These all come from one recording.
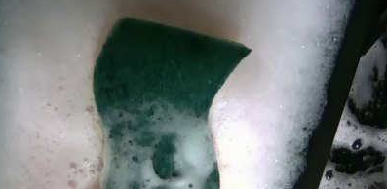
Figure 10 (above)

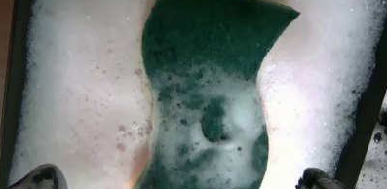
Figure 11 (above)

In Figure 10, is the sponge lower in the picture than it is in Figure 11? Yes.
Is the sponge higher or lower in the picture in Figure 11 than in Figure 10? Higher.
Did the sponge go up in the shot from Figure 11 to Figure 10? No.
